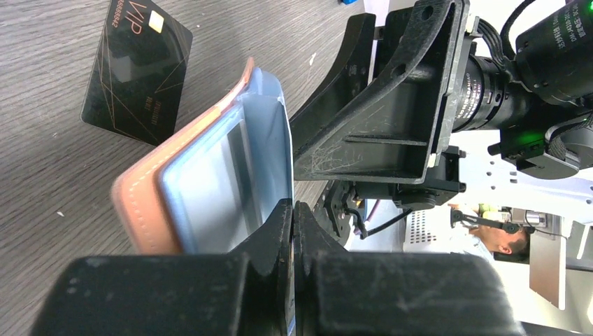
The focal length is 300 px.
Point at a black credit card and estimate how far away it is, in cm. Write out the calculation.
Pixel: (130, 108)
Opposite edges: (96, 58), (183, 80)
Apparent size = √((183 − 96)² + (80 − 58)²) = 90 px
Physical size ≈ 5.3 cm
Depth = focal length × physical size / apparent size = 300 × 5.3 / 90 = 17.7 cm
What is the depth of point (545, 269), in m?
0.900
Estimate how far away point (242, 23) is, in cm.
25.7
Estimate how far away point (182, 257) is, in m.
0.034
